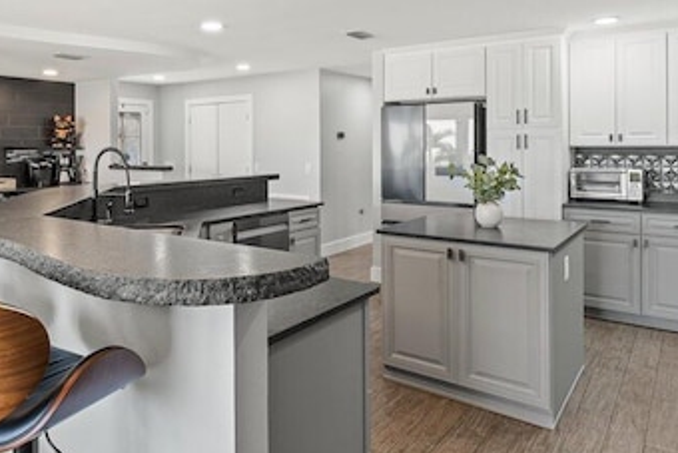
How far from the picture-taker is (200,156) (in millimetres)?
8082

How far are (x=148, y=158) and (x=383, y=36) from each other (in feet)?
16.4

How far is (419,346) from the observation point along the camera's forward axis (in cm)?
331

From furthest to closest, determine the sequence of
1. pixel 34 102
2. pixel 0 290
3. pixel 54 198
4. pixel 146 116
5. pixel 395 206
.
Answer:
pixel 146 116 > pixel 34 102 > pixel 395 206 > pixel 54 198 > pixel 0 290

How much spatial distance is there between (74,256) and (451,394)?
2.45m

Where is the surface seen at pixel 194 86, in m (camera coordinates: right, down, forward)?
(-2.14, -2.07, 7.99)

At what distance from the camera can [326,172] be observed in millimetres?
7176

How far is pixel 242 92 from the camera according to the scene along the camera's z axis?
297 inches

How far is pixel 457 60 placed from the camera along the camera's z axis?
16.8ft

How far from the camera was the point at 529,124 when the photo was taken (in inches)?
193

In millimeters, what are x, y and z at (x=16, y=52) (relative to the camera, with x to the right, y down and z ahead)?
(-2927, -1569, 4727)

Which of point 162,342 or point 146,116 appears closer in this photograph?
point 162,342

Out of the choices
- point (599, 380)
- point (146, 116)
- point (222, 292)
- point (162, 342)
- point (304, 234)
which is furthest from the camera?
point (146, 116)

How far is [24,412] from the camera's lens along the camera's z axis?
1251 millimetres

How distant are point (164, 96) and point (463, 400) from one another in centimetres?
669

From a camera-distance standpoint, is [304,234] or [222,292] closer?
[222,292]

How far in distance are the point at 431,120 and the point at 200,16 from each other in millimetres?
2381

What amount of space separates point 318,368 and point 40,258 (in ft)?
2.74

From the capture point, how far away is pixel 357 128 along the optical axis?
7812mm

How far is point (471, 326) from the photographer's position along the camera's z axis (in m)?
3.13

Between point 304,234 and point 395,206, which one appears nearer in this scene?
point 304,234

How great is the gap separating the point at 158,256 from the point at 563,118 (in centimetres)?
429

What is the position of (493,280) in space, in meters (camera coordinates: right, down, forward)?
(0.76, 0.25, 3.01)
